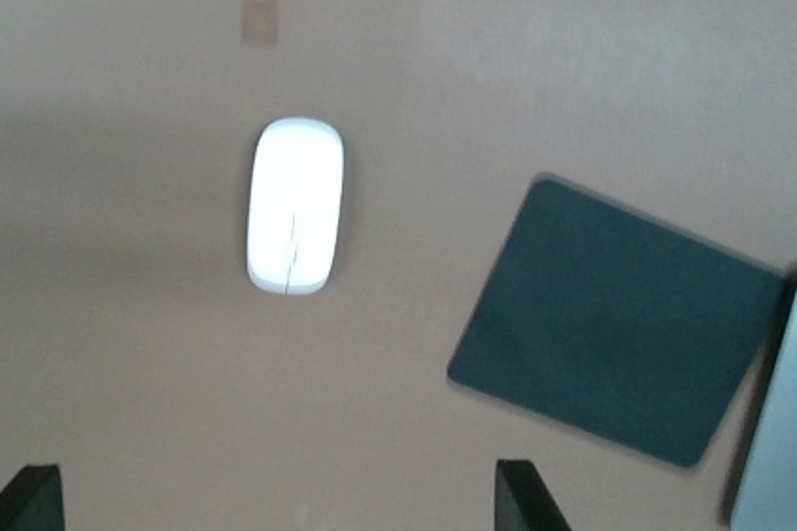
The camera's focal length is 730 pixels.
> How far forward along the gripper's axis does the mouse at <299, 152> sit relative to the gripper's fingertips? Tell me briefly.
319 millimetres ahead.
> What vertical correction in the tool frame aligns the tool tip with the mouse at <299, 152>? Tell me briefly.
Around 65 millimetres up, I think.
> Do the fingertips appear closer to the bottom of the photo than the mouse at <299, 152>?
Yes.
